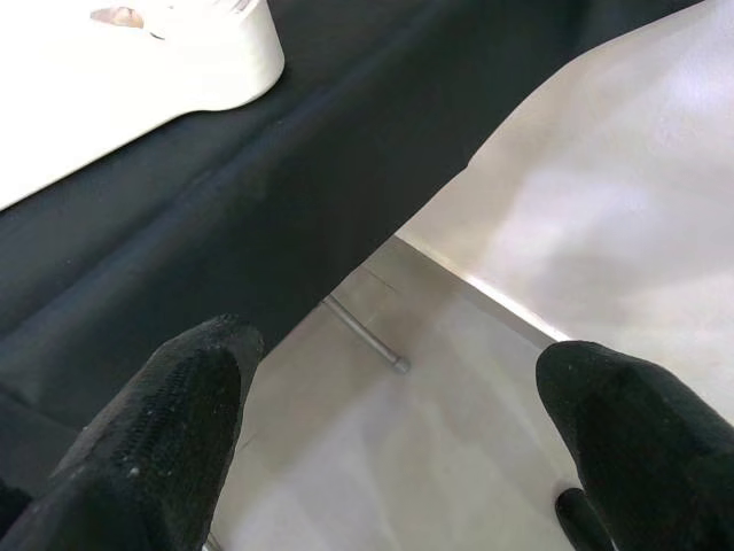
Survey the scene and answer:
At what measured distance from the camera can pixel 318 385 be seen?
881mm

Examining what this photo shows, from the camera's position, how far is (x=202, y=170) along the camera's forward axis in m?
0.245

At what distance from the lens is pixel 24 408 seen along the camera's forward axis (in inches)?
8.75

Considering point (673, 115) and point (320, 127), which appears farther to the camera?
point (673, 115)

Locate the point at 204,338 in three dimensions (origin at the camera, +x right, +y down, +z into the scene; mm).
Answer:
(-30, 10, 84)

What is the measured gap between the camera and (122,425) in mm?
62

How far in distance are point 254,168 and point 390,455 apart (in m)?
0.689

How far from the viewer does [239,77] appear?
9.47 inches

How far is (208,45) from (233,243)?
10.0cm

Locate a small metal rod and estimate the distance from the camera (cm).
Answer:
(365,335), 89.6 cm

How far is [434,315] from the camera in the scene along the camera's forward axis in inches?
34.99

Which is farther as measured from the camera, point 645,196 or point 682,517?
point 645,196

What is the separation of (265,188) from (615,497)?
221 mm

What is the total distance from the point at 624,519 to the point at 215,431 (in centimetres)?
6.7

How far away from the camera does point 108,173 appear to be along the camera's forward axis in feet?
0.816

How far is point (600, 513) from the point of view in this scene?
0.268 ft

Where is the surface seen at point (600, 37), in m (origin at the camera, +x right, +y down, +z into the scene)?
(0.184, -0.194, 0.365)
